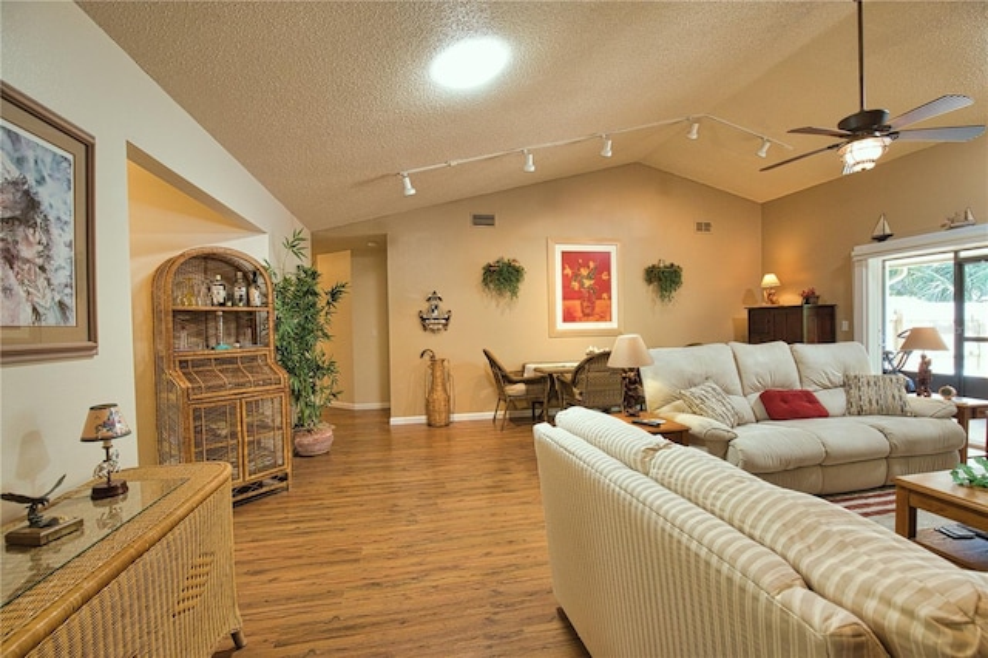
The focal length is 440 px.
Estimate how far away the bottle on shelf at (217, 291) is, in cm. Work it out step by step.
Edge pixels: (218, 274), (218, 305)
Actual size ≈ 24.3 cm
Apparent size = 305 - 274 = 31 px
Depth = focal length · actual size / apparent size = 440 · 24.3 / 31 = 344.9 cm
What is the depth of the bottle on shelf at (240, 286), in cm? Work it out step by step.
Edge pixels: (240, 271), (239, 306)
Actual size ≈ 28.4 cm
Apparent size = √((240 - 239)² + (306 - 271)²) = 35 px
Depth = focal length · actual size / apparent size = 440 · 28.4 / 35 = 357.0 cm
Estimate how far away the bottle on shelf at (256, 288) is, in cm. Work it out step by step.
Edge pixels: (255, 270), (257, 307)
Actual size ≈ 30.1 cm
Apparent size = √((257 - 255)² + (307 - 270)²) = 37 px
Depth = focal length · actual size / apparent size = 440 · 30.1 / 37 = 357.9 cm
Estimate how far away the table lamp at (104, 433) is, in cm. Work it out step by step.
Edge pixels: (105, 403), (105, 499)
Actual size ≈ 31.6 cm
Apparent size = 499 - 403 = 96 px
Depth = focal length · actual size / apparent size = 440 · 31.6 / 96 = 144.8 cm
